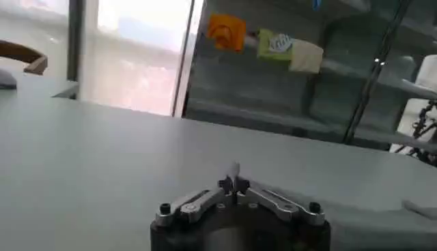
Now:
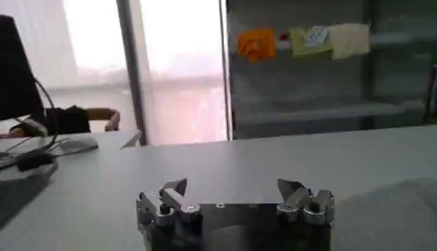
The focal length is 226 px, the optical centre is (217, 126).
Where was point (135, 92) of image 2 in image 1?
[73, 42]
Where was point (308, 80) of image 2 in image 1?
[260, 83]
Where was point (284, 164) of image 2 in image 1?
[240, 153]
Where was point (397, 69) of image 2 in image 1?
[332, 94]
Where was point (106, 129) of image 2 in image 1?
[27, 72]
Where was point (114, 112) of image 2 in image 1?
[40, 56]
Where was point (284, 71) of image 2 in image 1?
[241, 68]
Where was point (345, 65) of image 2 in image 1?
[293, 79]
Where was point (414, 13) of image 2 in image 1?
[356, 52]
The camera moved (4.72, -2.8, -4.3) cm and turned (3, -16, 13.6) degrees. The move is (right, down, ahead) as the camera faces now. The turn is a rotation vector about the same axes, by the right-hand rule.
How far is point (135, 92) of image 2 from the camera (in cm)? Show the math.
In image 1: (73, 42)
Lens distortion: small
Without the rotation = (73, 42) rotated by (-3, 16, -13.6) degrees = (139, 89)
Parallax in x = 139 - 135 = 4 px, too small to triangulate
Depth by eye ≈ 176.5 cm
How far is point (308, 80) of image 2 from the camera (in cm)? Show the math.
In image 1: (260, 83)
Lens distortion: small
Without the rotation = (260, 83) rotated by (-3, 16, -13.6) degrees = (318, 74)
Parallax in x = 318 - 308 = 10 px
Pixels from centre = 318 - 217 = 101 px
Depth = (focal length * move right - pixels from centre * move ahead) / parallax = (226 * 4.72 - 101 * (-4.3)) / 10 = (1066.72 - (-434.3)) / 10 = 1501.02 / 10 = 150.1 cm
